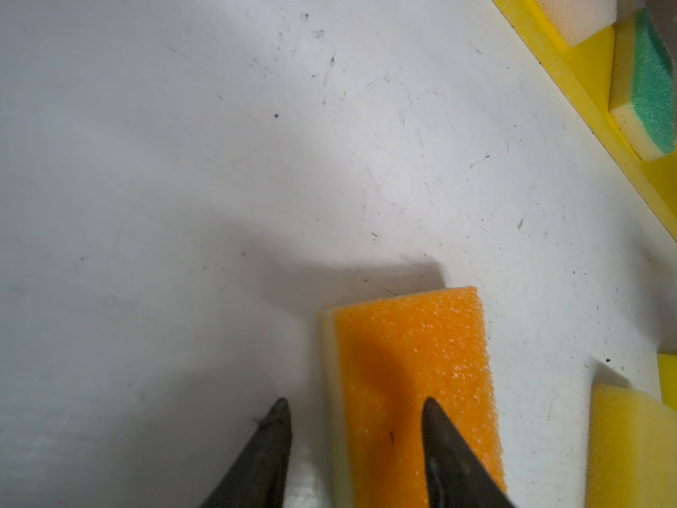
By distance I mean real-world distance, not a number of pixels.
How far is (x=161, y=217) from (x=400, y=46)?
0.438ft

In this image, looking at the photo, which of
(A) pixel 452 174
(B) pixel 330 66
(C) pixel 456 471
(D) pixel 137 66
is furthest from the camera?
(A) pixel 452 174

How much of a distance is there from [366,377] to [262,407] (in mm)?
36

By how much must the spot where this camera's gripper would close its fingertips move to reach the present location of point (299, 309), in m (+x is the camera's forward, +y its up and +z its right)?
(0.012, 0.030, -0.019)

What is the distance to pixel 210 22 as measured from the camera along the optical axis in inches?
4.01

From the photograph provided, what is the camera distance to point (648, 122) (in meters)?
0.23

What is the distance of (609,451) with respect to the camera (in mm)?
176

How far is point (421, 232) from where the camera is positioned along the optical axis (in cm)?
13.6

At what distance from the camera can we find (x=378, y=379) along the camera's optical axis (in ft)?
0.32

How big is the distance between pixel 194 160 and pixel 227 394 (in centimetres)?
7.2

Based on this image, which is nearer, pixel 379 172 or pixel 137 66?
pixel 137 66

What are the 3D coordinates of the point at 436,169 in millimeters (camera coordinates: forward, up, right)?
(145, 41, 51)

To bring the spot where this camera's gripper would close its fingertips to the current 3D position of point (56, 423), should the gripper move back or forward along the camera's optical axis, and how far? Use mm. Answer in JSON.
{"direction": "back", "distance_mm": 18}

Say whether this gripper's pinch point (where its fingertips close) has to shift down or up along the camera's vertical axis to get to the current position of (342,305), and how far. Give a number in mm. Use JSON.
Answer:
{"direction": "up", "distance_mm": 30}

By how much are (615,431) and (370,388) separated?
198mm

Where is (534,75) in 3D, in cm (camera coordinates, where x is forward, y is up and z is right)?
(20.3, 12.5, 14.7)

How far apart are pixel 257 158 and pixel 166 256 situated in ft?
0.14

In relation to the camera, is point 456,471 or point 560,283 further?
point 560,283

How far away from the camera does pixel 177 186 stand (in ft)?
0.30

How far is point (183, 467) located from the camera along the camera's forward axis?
0.09 meters

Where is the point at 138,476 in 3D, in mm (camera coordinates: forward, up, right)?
(83, -57, -55)

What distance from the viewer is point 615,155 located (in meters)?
0.25

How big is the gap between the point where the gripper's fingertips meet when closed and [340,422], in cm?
0.8

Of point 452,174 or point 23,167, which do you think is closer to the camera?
point 23,167

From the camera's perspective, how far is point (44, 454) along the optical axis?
0.247ft

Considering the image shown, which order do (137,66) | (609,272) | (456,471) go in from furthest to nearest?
(609,272) > (137,66) > (456,471)
